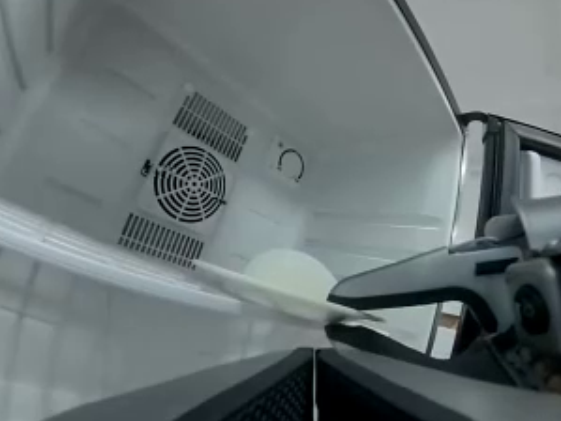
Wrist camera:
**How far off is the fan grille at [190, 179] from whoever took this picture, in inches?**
11.3 in

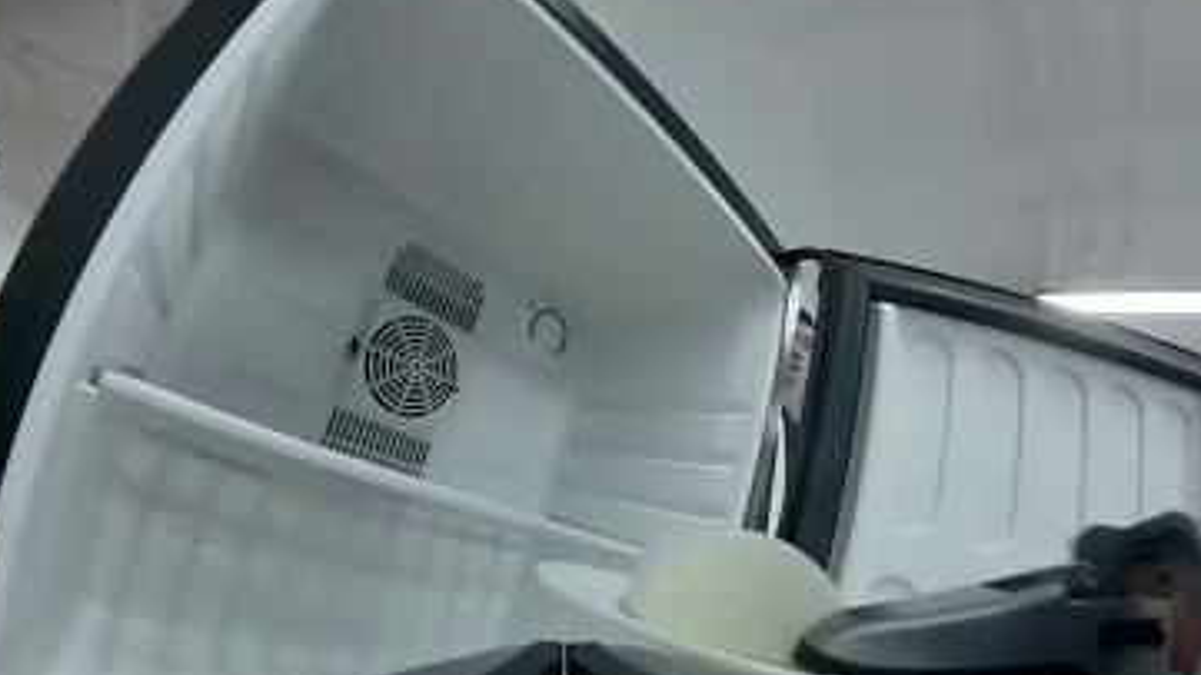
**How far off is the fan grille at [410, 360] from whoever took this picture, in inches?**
15.5 in

